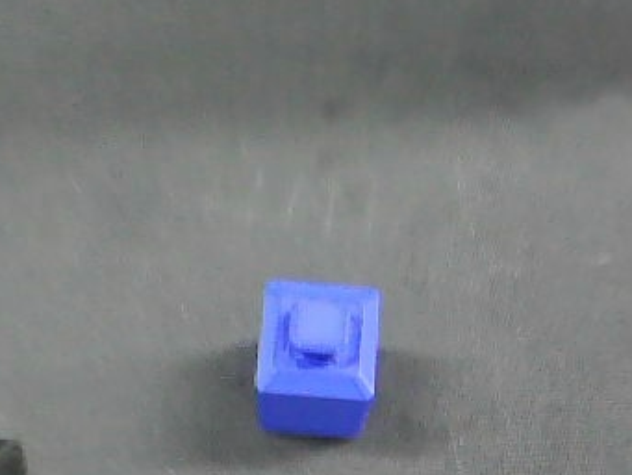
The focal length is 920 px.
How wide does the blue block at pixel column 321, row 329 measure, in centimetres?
4.6 centimetres
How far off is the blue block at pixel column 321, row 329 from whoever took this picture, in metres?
0.345 metres
